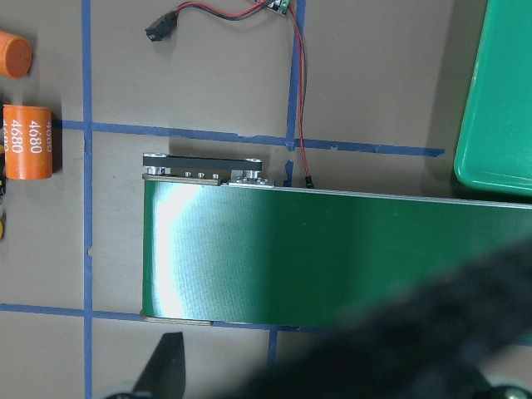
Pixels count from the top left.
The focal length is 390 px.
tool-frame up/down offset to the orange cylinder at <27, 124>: up: 110 millimetres
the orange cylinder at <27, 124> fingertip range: 395 millimetres
